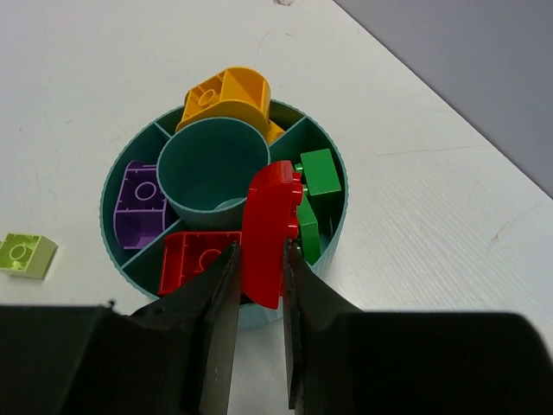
Operator: If a person described the red lego @ (270, 222) as being to the left of the green brick @ (26, 254) here, did they get it right?
Robot: No
Operator: A robot reported the green brick @ (26, 254) as the less distant object compared with the red lego @ (270, 222). Was that report accurate?
Robot: No
Operator: If things can only be pushed leftward in the camera's view, which of the red lego @ (270, 222) or the green brick @ (26, 254) should be pushed to widen the gap between them?
Robot: The green brick
Operator: First claim: the green brick @ (26, 254) is nearer the camera than the red lego @ (270, 222). Second claim: the red lego @ (270, 222) is nearer the camera than the green brick @ (26, 254). Which is false, the first claim or the second claim?
Robot: The first claim
